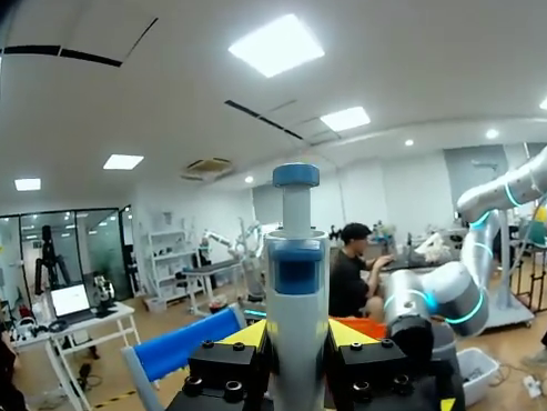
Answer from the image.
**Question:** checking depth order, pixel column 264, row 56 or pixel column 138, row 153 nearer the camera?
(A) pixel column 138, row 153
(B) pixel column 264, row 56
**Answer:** B

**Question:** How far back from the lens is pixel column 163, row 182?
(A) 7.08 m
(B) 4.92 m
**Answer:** B

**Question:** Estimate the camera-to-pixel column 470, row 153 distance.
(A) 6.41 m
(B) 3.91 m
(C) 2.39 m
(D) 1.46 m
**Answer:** B

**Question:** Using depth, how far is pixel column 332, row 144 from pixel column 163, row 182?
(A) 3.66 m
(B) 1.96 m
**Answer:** A

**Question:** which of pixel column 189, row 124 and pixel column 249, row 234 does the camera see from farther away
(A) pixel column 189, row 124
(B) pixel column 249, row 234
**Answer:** B

